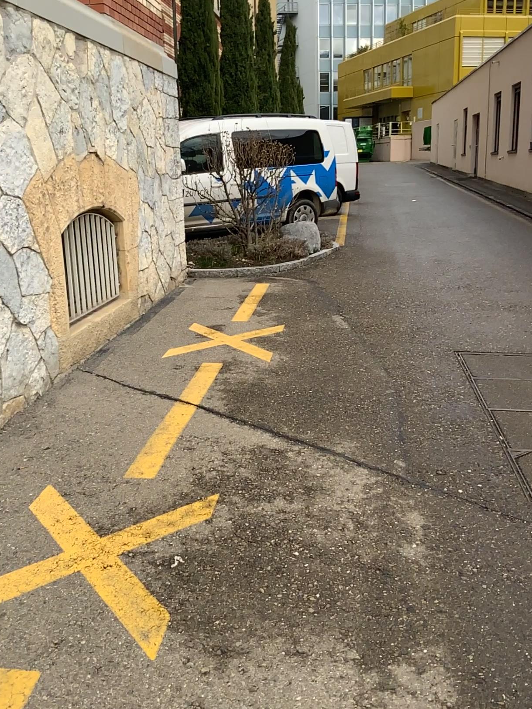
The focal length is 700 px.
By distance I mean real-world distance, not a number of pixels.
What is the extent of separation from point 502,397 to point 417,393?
0.50 metres

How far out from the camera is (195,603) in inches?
93.1

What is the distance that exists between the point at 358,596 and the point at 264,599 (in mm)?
321

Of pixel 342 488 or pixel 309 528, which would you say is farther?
pixel 342 488

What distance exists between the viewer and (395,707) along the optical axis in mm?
1945

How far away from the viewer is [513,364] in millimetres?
4788

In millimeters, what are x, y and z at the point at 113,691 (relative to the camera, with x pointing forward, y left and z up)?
(2004, 435, -960)

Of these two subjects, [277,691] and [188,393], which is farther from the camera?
[188,393]

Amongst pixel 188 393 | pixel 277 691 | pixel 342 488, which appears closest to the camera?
pixel 277 691

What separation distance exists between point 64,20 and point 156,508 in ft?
10.2

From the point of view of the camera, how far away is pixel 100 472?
3274 millimetres

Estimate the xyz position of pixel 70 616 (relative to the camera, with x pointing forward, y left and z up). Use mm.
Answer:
(2292, 639, -857)

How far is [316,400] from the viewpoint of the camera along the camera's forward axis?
4.21 meters

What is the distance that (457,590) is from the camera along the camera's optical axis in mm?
2430

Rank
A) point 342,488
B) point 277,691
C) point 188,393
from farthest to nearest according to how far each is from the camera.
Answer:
point 188,393, point 342,488, point 277,691

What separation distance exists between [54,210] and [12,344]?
102 centimetres

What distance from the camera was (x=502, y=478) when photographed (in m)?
3.25

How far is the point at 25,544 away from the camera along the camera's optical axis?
267cm

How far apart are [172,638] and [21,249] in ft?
8.32

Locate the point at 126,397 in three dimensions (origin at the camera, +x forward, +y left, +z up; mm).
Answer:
(4242, 852, -260)

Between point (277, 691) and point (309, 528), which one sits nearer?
point (277, 691)

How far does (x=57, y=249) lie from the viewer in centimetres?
442

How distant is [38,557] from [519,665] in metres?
1.67
